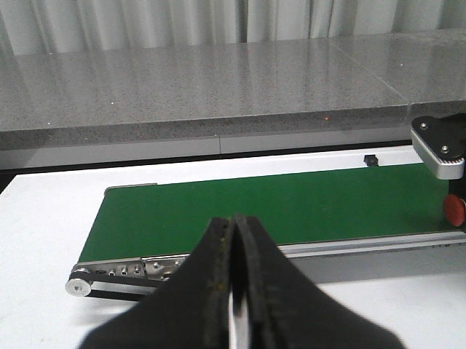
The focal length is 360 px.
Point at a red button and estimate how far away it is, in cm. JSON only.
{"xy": [453, 205], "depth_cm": 41.8}
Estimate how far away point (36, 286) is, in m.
0.476
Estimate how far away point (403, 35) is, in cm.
119.6
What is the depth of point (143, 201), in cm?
51.3
